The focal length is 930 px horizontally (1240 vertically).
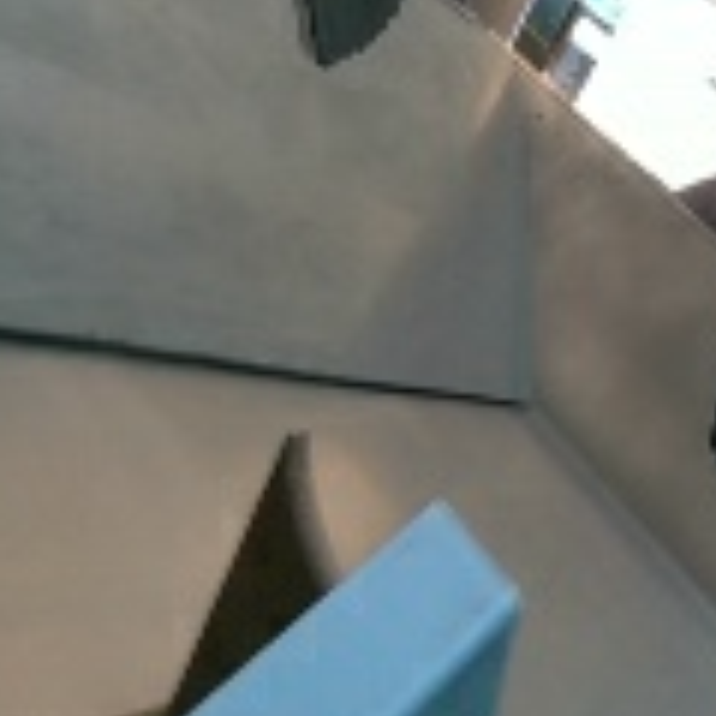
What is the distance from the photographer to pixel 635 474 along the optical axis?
0.61m

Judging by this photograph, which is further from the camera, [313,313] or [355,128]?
[355,128]

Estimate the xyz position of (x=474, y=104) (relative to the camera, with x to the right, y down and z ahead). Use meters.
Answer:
(0.082, -0.133, 0.647)

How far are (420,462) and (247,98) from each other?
16.1 cm

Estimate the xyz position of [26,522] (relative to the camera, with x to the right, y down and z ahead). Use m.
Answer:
(-0.096, 0.036, 0.290)

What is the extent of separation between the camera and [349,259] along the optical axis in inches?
20.16

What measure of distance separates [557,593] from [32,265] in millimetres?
265

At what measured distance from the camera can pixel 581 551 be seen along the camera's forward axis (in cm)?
51.4

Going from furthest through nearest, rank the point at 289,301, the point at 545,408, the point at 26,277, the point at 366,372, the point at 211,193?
the point at 545,408
the point at 366,372
the point at 289,301
the point at 211,193
the point at 26,277

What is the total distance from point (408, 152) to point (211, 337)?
0.638ft

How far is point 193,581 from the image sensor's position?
31.2cm

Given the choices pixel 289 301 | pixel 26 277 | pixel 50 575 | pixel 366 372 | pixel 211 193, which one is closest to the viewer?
pixel 50 575

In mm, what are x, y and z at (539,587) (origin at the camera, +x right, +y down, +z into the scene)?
(90, 85, 453)

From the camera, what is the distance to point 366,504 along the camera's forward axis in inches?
16.42

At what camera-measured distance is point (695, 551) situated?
579 mm

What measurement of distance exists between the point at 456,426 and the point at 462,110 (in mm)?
179

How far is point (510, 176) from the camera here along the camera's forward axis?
67.6 cm

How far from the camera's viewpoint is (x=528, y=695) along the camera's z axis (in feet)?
1.23

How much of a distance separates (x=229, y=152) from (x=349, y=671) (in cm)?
31.0

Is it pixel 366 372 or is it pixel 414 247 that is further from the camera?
pixel 414 247

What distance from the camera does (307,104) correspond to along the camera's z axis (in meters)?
0.50

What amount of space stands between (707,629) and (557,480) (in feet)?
0.38

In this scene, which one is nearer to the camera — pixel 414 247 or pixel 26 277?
pixel 26 277
